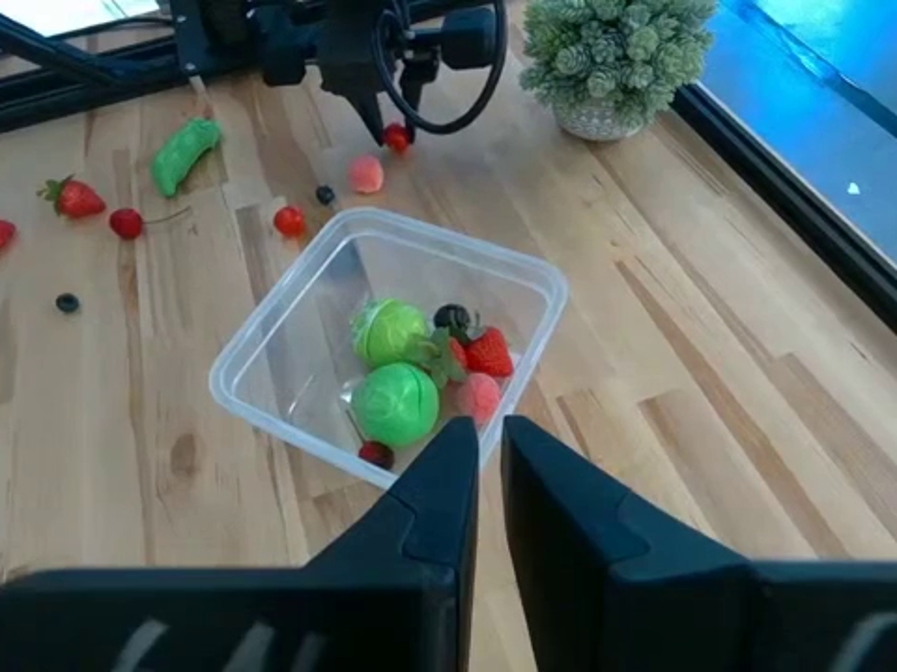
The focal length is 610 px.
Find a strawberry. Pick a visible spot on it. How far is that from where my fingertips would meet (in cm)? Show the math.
Where the fingertips would meet: pixel (489, 441), depth ≈ 10.9 cm
Strawberry: pixel (77, 202), depth ≈ 53.1 cm
Forward = object depth - fingertip depth = 53.1 - 10.9 = 42.2 cm
Right of the fingertips ≈ -32.2 cm
Down from the fingertips ≈ -13.8 cm
Total distance = √(forward² + right² + down²) = √(42.2² + (-32.2)² + (-13.8)²) = 54.8 cm
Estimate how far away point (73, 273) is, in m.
0.507
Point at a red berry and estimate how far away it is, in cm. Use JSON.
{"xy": [288, 217], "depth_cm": 49.9}
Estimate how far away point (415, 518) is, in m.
0.068
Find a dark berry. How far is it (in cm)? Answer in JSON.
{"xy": [64, 301], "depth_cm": 47.9}
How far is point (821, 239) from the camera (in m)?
0.452
